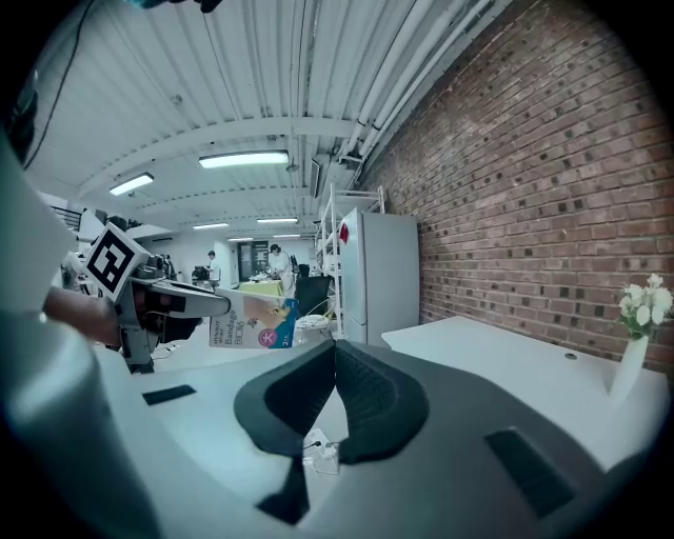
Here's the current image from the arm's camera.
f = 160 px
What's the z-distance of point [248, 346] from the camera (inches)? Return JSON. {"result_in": 8.3}
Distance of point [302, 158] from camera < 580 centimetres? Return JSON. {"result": true}
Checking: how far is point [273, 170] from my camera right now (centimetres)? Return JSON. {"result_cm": 281.9}
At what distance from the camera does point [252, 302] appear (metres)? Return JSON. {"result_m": 0.225}
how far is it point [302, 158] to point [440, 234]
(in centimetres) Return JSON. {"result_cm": 261.0}
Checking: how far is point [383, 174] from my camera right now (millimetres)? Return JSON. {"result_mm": 1851}
